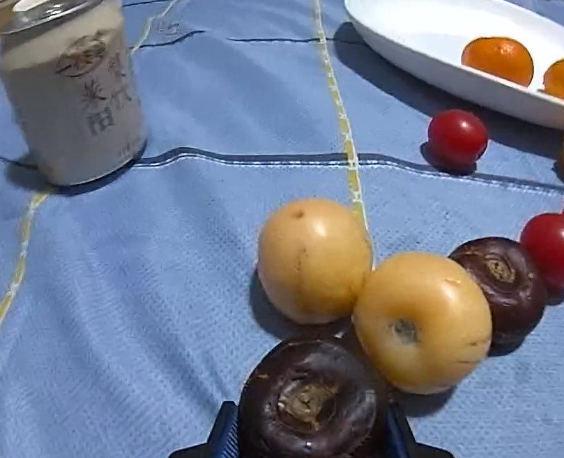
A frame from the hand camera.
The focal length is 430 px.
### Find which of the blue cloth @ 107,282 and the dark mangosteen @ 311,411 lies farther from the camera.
The blue cloth

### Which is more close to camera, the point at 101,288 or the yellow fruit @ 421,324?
The yellow fruit @ 421,324

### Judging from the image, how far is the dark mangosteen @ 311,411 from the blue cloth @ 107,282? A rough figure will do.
10 centimetres

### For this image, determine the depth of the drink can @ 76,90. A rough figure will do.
17 centimetres

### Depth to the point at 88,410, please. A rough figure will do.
12 centimetres

